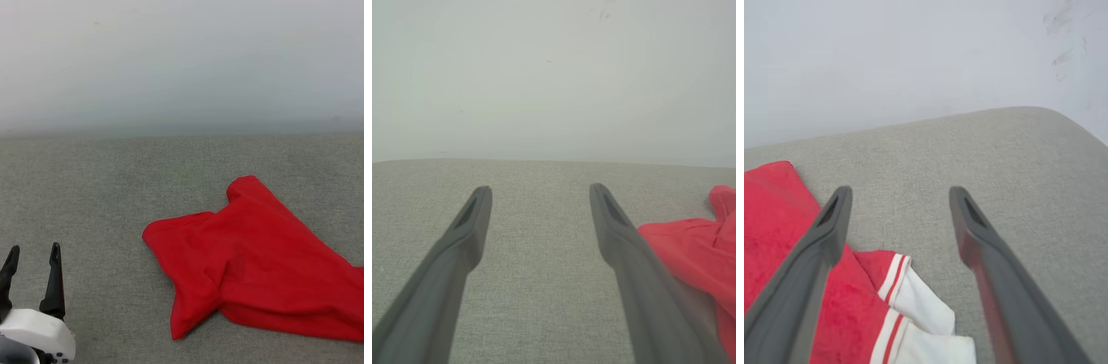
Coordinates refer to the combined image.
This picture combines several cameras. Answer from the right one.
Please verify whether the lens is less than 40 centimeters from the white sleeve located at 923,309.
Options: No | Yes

Yes

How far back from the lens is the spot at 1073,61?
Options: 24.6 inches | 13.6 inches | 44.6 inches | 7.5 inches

24.6 inches

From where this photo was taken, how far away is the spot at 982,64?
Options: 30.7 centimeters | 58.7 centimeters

58.7 centimeters

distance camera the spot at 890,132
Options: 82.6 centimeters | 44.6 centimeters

44.6 centimeters

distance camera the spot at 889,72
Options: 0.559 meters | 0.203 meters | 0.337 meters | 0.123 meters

0.559 meters

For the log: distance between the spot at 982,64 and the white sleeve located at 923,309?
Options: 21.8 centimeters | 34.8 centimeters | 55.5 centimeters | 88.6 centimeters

55.5 centimeters

